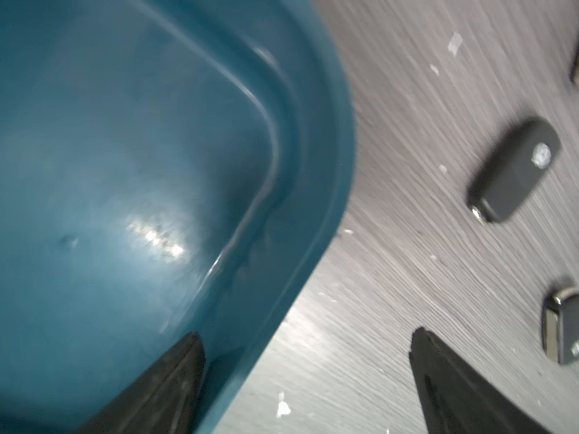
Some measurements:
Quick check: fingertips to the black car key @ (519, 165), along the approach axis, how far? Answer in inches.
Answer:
approximately 3.3 inches
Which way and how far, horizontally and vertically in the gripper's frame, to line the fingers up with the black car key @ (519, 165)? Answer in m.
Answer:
right by 0.134 metres and up by 0.043 metres
